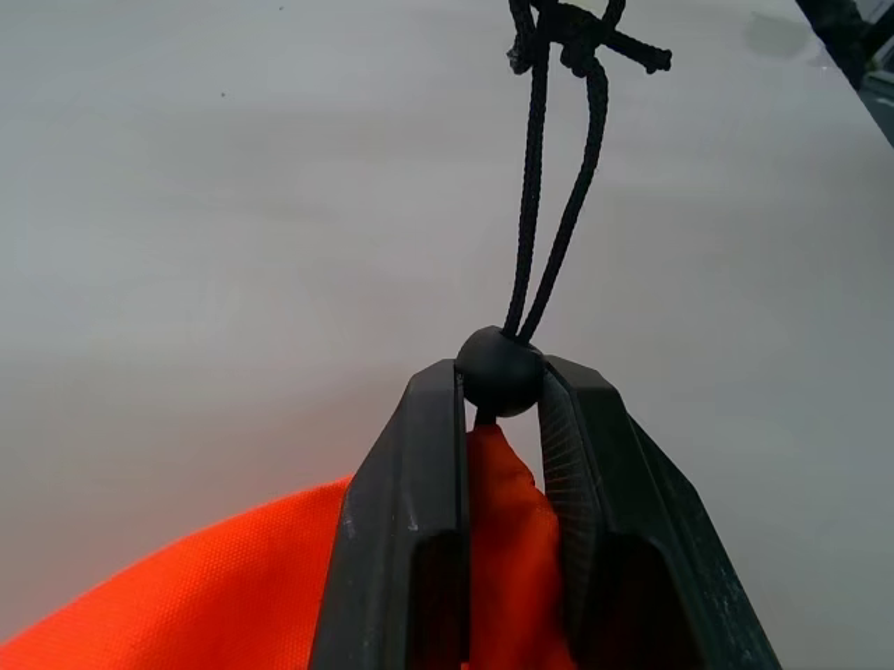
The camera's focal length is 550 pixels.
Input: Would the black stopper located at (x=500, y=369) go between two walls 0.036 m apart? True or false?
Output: true
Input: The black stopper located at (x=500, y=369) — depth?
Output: ~3.6 in
